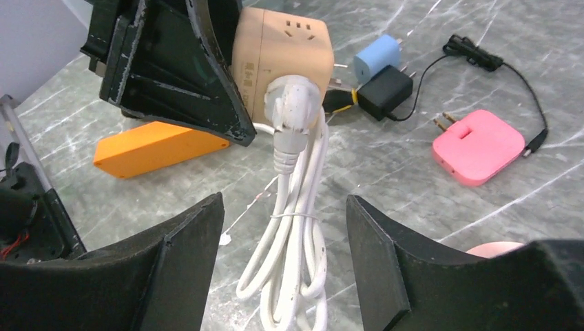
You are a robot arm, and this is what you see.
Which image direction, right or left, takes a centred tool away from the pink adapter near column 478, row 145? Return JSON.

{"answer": "left"}

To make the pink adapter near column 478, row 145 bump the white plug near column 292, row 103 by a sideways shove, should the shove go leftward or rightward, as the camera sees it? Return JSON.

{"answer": "leftward"}

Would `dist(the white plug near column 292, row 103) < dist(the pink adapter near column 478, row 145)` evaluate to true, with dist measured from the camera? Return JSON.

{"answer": "yes"}

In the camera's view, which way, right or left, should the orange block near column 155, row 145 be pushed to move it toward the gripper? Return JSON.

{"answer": "right"}

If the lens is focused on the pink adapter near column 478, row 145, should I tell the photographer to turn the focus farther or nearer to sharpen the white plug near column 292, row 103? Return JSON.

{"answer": "nearer"}

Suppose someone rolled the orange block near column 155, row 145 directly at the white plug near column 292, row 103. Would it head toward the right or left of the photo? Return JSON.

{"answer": "right"}

